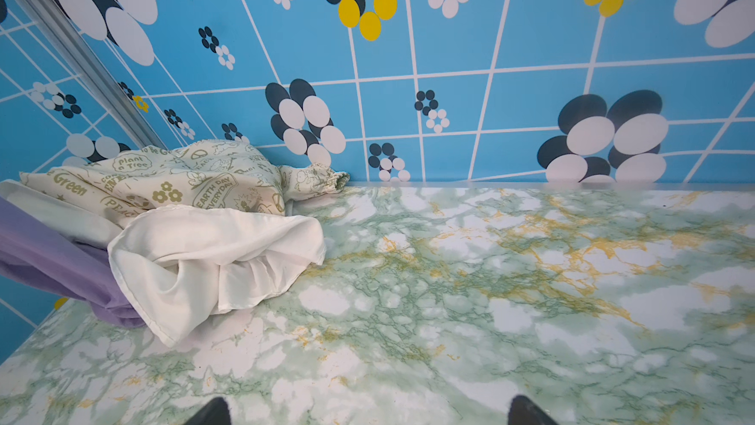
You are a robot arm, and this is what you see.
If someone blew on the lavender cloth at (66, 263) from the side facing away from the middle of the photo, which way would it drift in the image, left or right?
Right

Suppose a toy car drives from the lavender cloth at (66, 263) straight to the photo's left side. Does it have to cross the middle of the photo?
No

